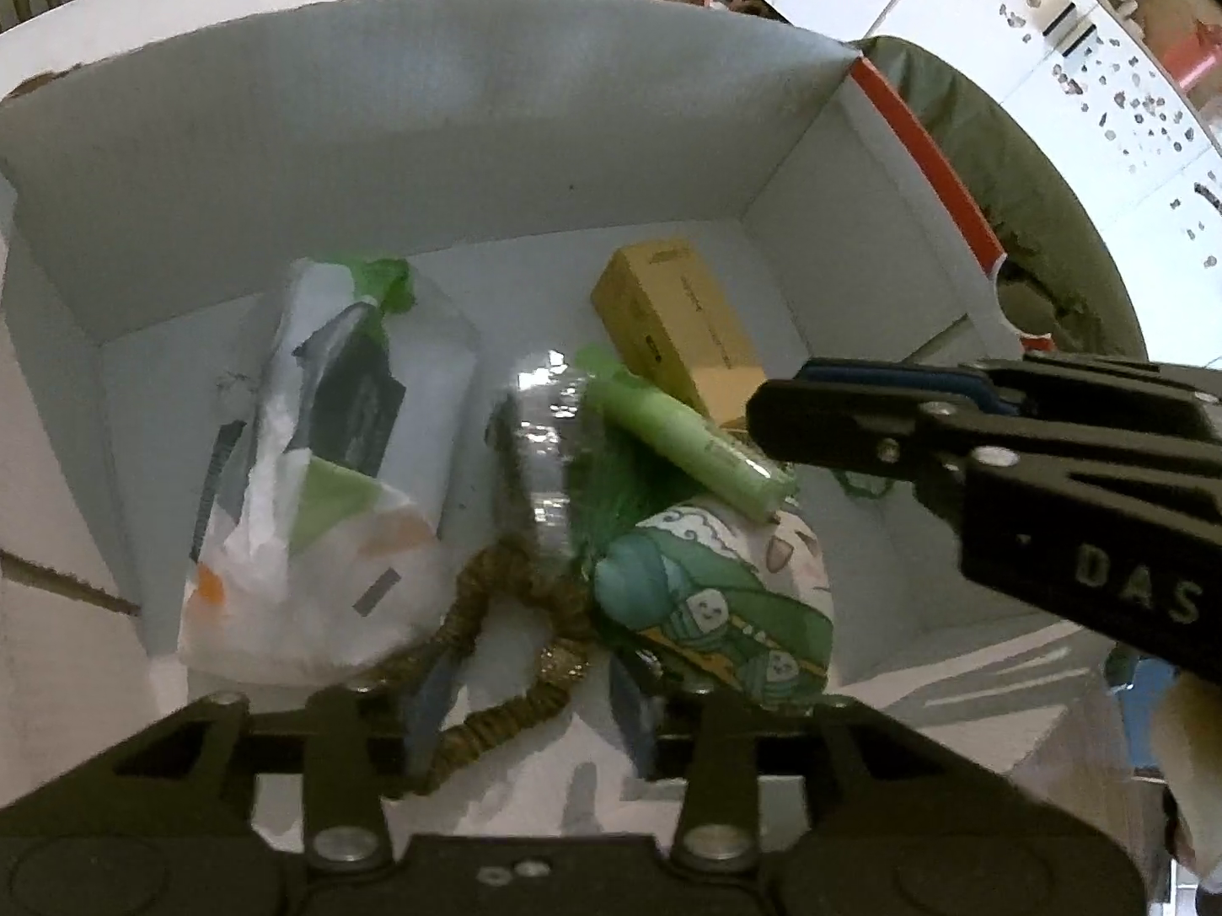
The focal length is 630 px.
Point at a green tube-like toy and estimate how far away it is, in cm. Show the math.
Position in the image: (751, 483)
Edge pixels: (663, 456), (694, 410)
Size in the image = √((694 - 663)² + (456 - 410)²) = 55 px
True size ≈ 1.6 cm
Distance from the camera = focal length × true size / size in the image = 630 × 1.6 / 55 = 18.3 cm
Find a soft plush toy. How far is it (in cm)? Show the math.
Position in the image: (709, 586)
Edge pixels: (691, 662), (764, 525)
Size in the image = √((764 - 691)² + (662 - 525)²) = 155 px
True size ≈ 4.3 cm
Distance from the camera = focal length × true size / size in the image = 630 × 4.3 / 155 = 17.5 cm
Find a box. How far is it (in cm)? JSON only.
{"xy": [667, 315], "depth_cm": 18.8}
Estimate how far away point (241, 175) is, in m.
0.143
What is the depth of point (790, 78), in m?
0.167
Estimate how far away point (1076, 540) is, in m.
0.060
